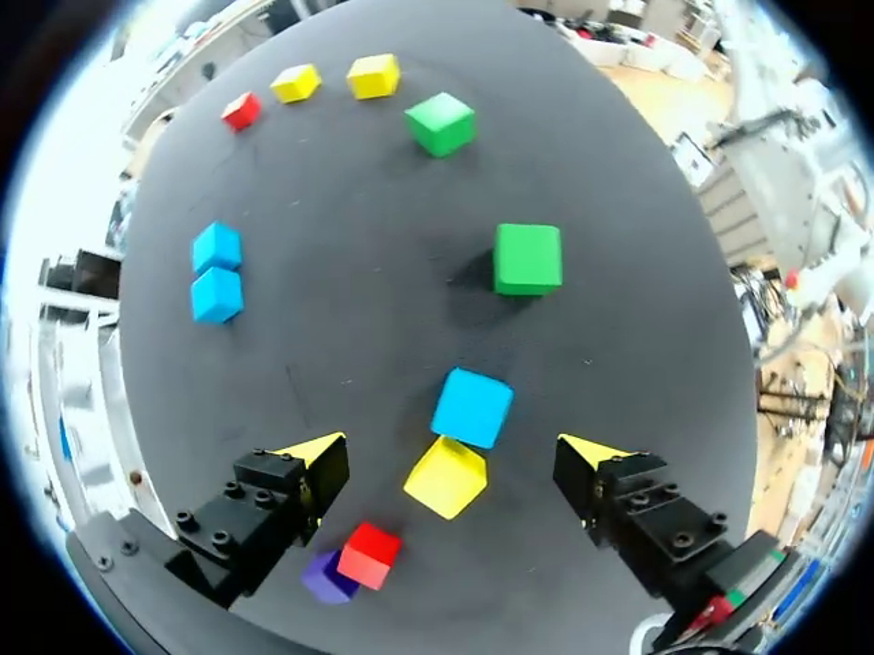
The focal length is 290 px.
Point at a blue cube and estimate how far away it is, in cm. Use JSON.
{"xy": [474, 401], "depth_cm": 12.6}
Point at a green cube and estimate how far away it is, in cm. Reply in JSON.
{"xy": [526, 249], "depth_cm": 12.7}
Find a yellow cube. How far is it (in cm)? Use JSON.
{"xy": [447, 478], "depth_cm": 12.4}
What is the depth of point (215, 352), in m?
0.174
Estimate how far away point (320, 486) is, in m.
0.076
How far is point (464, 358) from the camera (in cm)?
15.7
